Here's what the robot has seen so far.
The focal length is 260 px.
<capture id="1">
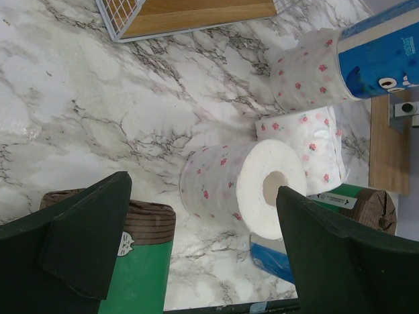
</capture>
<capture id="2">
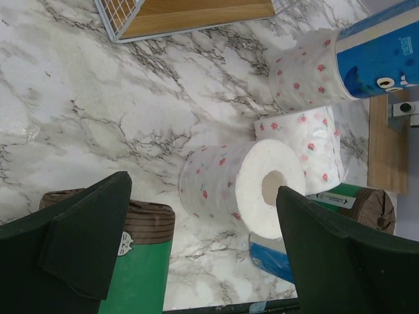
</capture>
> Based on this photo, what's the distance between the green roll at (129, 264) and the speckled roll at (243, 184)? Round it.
5 inches
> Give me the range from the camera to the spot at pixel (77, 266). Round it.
4 inches
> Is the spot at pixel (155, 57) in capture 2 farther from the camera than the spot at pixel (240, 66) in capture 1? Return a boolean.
false
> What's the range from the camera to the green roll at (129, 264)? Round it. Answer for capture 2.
8 inches
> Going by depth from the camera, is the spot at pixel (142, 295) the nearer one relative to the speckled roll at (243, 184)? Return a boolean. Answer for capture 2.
true
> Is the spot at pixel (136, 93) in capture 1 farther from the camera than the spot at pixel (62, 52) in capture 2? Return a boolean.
true
